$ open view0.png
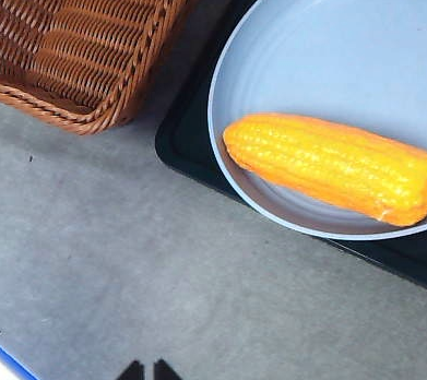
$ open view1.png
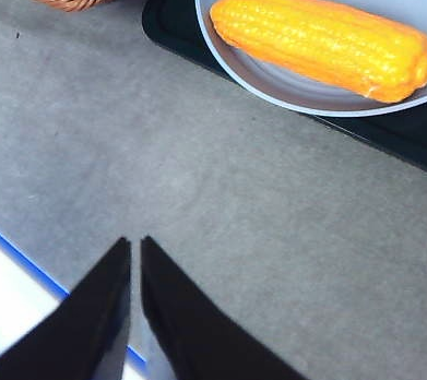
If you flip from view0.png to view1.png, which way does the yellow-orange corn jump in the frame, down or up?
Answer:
up
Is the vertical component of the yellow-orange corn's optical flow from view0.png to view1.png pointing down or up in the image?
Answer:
up
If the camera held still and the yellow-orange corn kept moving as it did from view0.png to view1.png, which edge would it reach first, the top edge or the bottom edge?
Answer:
the top edge
